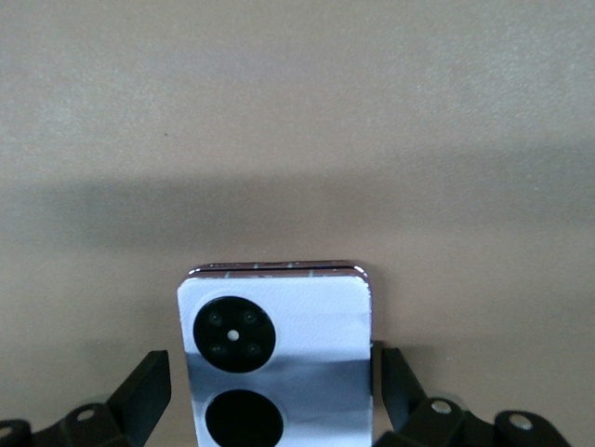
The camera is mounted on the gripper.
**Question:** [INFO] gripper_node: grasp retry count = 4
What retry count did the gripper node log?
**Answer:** The gripper node logged a grasp retry count of 4.

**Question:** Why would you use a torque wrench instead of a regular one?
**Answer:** A torque wrench lets you tighten a fastener to a specific torque so it isn't too loose or too tight.

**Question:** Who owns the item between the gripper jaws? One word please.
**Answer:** Unknown

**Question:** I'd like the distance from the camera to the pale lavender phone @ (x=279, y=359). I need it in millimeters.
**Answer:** 129 mm

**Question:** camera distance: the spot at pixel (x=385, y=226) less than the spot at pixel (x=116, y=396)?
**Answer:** nope

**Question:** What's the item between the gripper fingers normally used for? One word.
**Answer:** Communication

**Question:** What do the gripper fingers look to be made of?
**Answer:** They look like black plastic, with metal screws or pins in them.

